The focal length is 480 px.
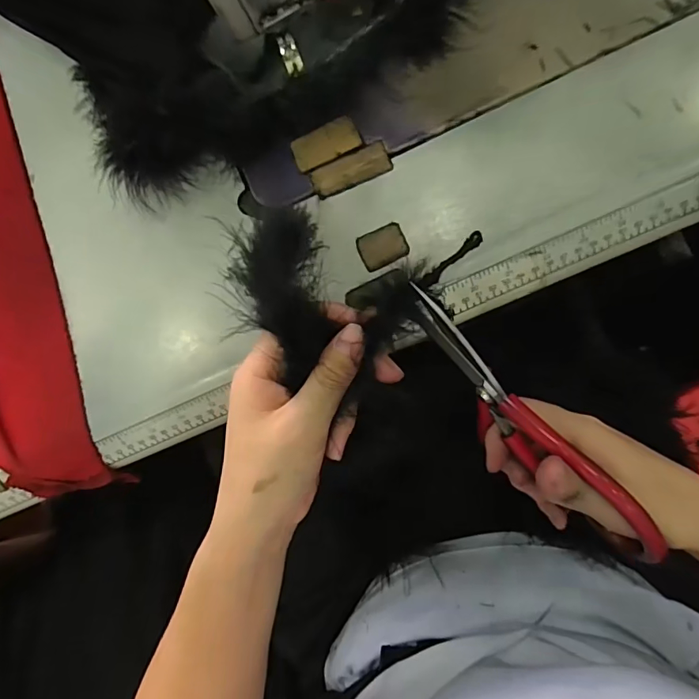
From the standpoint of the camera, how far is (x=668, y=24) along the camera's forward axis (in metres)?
0.299

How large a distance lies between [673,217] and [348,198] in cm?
21.3

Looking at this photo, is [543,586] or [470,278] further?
[543,586]

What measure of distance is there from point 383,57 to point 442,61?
3.9 cm

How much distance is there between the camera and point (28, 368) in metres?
0.360

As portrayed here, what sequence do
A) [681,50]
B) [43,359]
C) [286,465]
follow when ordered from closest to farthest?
1. [286,465]
2. [681,50]
3. [43,359]

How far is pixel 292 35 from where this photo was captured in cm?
32.6

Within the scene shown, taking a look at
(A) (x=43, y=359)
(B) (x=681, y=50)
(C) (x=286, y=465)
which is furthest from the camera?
(A) (x=43, y=359)

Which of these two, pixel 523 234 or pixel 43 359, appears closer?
pixel 523 234

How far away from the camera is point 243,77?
32.0cm

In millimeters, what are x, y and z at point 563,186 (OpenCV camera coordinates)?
(139, -106, 310)

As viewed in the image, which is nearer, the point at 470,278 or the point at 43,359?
the point at 470,278

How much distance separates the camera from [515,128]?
0.313 m

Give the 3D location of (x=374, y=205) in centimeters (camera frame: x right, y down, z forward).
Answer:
(1.7, -9.8, 32.3)

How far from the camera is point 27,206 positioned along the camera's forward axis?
14.33 inches

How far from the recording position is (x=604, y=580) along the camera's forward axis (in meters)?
0.365

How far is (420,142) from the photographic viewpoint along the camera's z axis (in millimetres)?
322

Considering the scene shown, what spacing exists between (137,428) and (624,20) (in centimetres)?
42.9

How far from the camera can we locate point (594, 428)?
0.267 meters

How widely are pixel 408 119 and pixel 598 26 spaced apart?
0.131 m

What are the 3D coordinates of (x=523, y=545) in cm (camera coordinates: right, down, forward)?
(14.0, 15.9, 38.5)

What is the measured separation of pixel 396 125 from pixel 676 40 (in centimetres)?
17.9

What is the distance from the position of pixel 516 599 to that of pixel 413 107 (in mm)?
360
